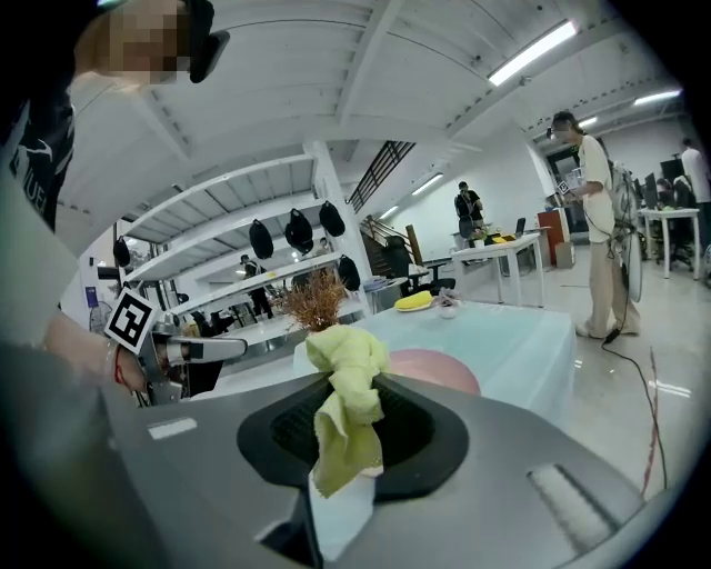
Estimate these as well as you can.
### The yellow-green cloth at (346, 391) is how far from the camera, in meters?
Estimated at 0.08 meters.

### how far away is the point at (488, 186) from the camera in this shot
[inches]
I'd estimate 115 inches.

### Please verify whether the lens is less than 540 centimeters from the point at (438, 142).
Yep

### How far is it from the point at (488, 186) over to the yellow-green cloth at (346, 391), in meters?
Best guess: 4.82 meters.

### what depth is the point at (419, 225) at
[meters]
Its depth is about 5.08 meters.

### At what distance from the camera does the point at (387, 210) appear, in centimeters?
The point at (387, 210) sits about 564 centimeters away.

